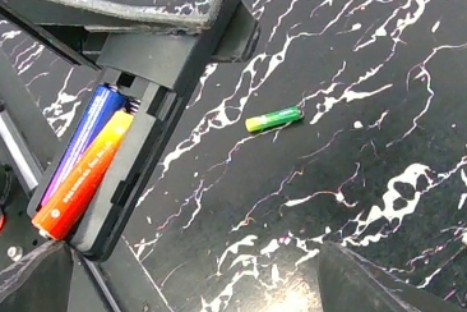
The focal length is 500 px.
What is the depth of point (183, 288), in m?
0.380
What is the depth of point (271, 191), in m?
0.379
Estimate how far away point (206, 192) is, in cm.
40.4
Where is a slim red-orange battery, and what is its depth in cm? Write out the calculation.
Location: (58, 219)
Endpoints: (46, 231), (130, 125)
Apparent span = sqrt((130 - 46)^2 + (231 - 125)^2) = 135 px
Real span ≈ 4.0 cm
Distance = focal length * real span / apparent span = 500 * 4.0 / 135 = 14.8 cm
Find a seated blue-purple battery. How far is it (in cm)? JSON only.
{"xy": [106, 101], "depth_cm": 15.5}
